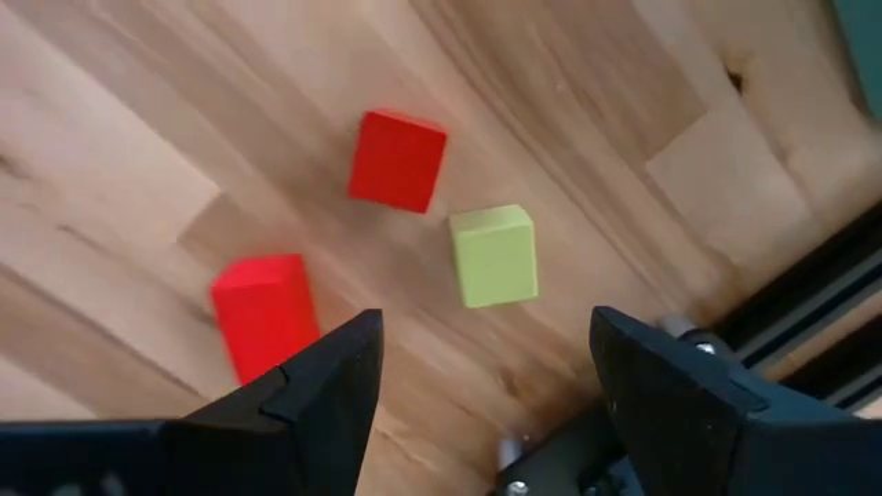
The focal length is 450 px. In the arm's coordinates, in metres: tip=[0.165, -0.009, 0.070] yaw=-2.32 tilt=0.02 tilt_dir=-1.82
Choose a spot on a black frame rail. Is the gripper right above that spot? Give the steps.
Black frame rail: pixel (813, 288)
Going straight down, the gripper lands at: (477, 247)
Error right in the picture ≈ 0.150 m
Error up in the picture ≈ -0.027 m
Picture right, in the arm's axes = (cos(yaw), sin(yaw)) = (cos(-2.32), sin(-2.32)) = (-0.681, -0.732)
Picture up, in the arm's axes = (-sin(yaw), cos(yaw)) = (0.732, -0.681)
Move = error right × picture right + error up × picture up = 0.150 × (-0.681, -0.732) + (-0.027) × (0.732, -0.681) = (-0.122, -0.091) m
Target = tip + move = (0.165, -0.009) + (-0.122, -0.091) = (0.043, -0.100) m
Length of the move = √((-0.122)² + (-0.091)²) = 0.152 m
Lined up (within 0.02 m)? 0.152 ≥ 0.02, so no
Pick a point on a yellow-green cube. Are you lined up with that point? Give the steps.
Yellow-green cube: pixel (492, 255)
Going straight down, the gripper lands at: (477, 247)
Error right in the picture ≈ 0.006 m
Error up in the picture ≈ -0.003 m
Picture right, in the arm's axes = (cos(yaw), sin(yaw)) = (cos(-2.32), sin(-2.32)) = (-0.681, -0.732)
Picture up, in the arm's axes = (-sin(yaw), cos(yaw)) = (0.732, -0.681)
Move = error right × picture right + error up × picture up = 0.006 × (-0.681, -0.732) + (-0.003) × (0.732, -0.681) = (-0.006, -0.002) m
Target = tip + move = (0.165, -0.009) + (-0.006, -0.002) = (0.159, -0.011) m
Length of the move = √((-0.006)² + (-0.002)²) = 0.006 m
Lined up (within 0.02 m)? 0.006 < 0.02, so yes
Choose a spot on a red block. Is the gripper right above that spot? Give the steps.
Red block: pixel (262, 316)
Going straight down, the gripper lands at: (477, 247)
Error right in the picture ≈ -0.079 m
Error up in the picture ≈ -0.026 m
Picture right, in the arm's axes = (cos(yaw), sin(yaw)) = (cos(-2.32), sin(-2.32)) = (-0.681, -0.732)
Picture up, in the arm's axes = (-sin(yaw), cos(yaw)) = (0.732, -0.681)
Move = error right × picture right + error up × picture up = -0.079 × (-0.681, -0.732) + (-0.026) × (0.732, -0.681) = (0.035, 0.076) m
Target = tip + move = (0.165, -0.009) + (0.035, 0.076) = (0.200, 0.067) m
Length of the move = √(0.035² + 0.076²) = 0.084 m
Lined up (within 0.02 m)? 0.084 ≥ 0.02, so no
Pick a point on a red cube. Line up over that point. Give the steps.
Red cube: pixel (397, 163)
Going straight down, the gripper lands at: (477, 247)
Error right in the picture ≈ -0.027 m
Error up in the picture ≈ 0.030 m
Picture right, in the arm's axes = (cos(yaw), sin(yaw)) = (cos(-2.32), sin(-2.32)) = (-0.681, -0.732)
Picture up, in the arm's axes = (-sin(yaw), cos(yaw)) = (0.732, -0.681)
Move = error right × picture right + error up × picture up = -0.027 × (-0.681, -0.732) + 0.030 × (0.732, -0.681) = (0.040, -0.001) m
Target = tip + move = (0.165, -0.009) + (0.040, -0.001) = (0.205, -0.010) m
Length of the move = √(0.040² + (-0.001)²) = 0.040 m
Lined up before moving (within 0.02 m)? 0.040 ≥ 0.02, so no
